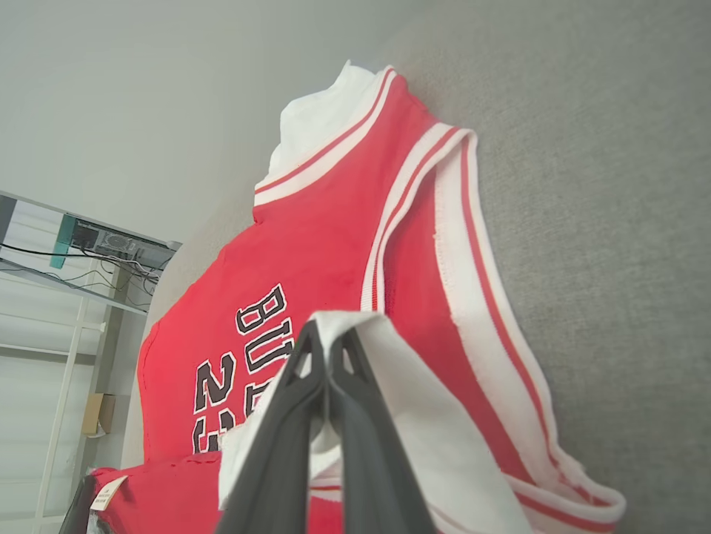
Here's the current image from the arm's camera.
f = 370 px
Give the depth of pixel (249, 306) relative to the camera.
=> 268 millimetres.
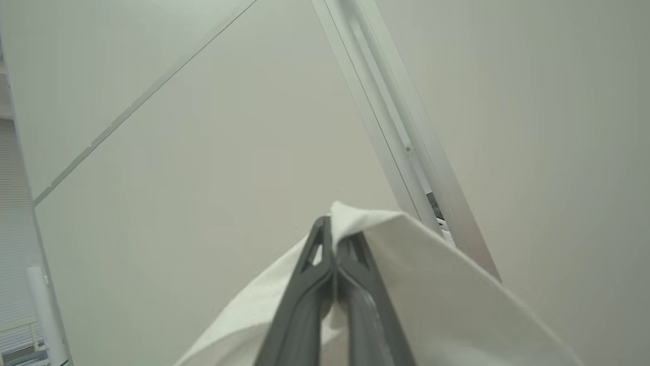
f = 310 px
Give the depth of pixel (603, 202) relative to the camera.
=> 278 millimetres.
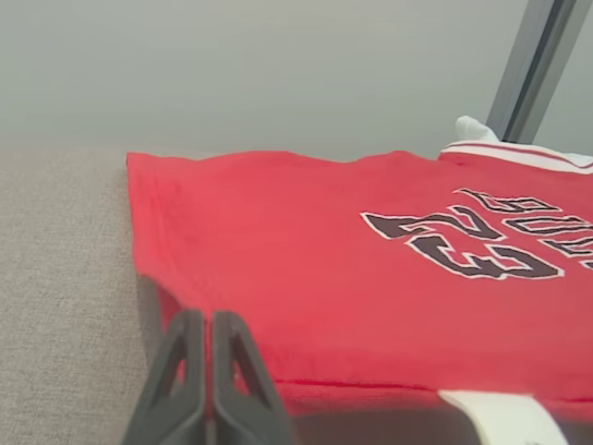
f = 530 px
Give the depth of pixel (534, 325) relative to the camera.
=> 227 millimetres.
